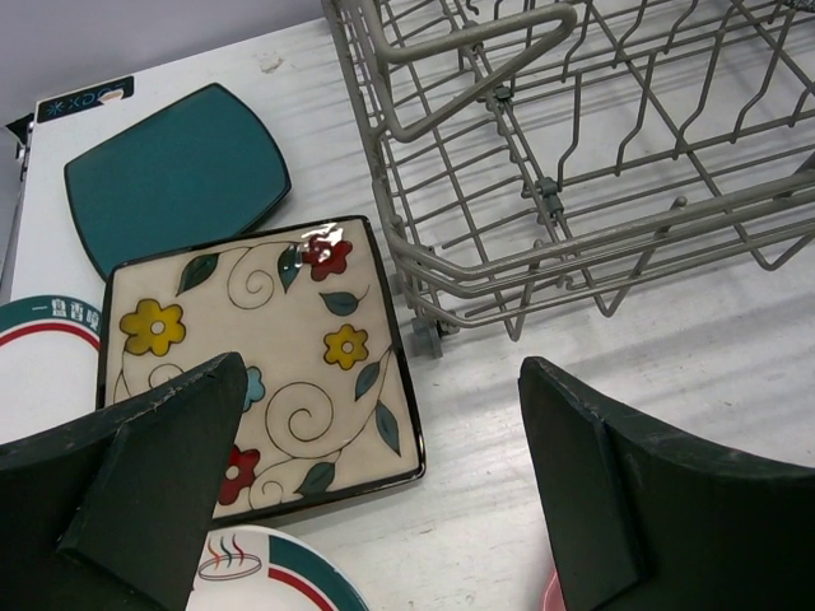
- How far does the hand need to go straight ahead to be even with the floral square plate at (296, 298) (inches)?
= 6.4
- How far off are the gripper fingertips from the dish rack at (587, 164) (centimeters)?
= 33.2
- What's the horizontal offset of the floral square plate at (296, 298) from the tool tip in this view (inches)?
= left: 2.9
